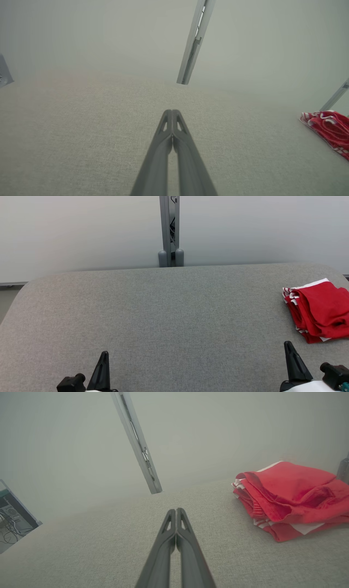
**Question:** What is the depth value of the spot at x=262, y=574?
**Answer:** ~169 mm

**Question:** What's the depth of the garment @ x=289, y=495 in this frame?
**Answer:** ~206 mm

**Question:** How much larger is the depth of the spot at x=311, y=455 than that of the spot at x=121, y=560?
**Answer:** ~373 mm

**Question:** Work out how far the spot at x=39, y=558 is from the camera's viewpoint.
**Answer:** ~323 mm

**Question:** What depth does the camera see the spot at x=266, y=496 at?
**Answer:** ~220 mm

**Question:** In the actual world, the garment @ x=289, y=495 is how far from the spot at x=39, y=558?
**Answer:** ~560 mm

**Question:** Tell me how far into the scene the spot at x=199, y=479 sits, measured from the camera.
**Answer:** ~747 mm

